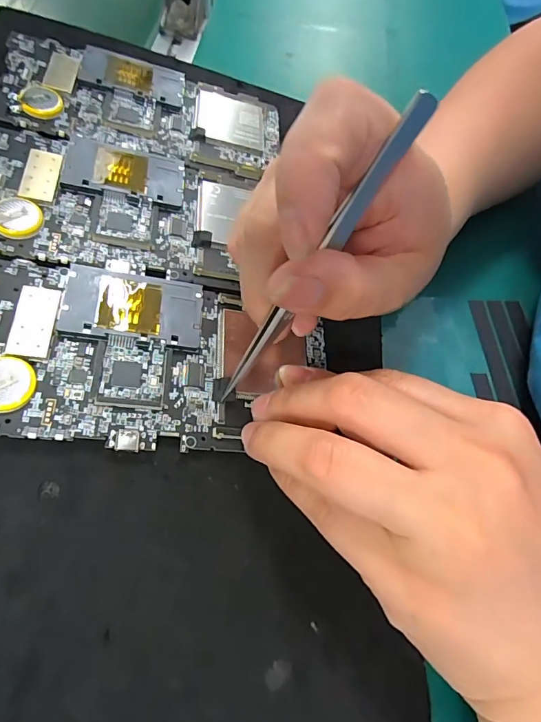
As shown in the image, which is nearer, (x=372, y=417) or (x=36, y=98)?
(x=372, y=417)

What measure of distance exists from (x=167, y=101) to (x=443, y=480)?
0.782ft

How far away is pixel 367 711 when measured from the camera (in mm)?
156

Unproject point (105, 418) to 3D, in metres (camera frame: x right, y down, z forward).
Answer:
(-0.062, 0.021, 0.159)

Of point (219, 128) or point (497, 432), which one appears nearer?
point (497, 432)

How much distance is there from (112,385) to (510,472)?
0.136 meters

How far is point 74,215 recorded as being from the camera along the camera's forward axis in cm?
18.8

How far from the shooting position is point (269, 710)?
14.4 cm

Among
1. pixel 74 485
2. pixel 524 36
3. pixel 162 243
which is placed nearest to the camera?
pixel 74 485

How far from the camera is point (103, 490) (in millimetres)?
156

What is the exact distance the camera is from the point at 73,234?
0.184 metres

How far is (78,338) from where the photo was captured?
16.6 cm

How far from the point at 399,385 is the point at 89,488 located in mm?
119

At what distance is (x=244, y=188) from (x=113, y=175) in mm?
69

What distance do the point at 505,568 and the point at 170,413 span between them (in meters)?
0.118

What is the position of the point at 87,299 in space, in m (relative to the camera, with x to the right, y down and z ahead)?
(-0.075, -0.026, 0.170)

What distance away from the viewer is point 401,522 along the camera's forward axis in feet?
0.413

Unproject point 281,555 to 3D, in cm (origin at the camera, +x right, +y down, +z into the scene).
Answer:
(0.3, 7.2, 16.4)

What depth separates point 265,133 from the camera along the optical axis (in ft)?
0.843

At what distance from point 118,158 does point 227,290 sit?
8.7 cm

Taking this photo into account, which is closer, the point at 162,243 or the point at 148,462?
the point at 148,462

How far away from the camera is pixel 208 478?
0.169m

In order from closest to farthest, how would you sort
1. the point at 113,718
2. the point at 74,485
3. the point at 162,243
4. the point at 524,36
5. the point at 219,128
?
the point at 113,718
the point at 74,485
the point at 162,243
the point at 219,128
the point at 524,36
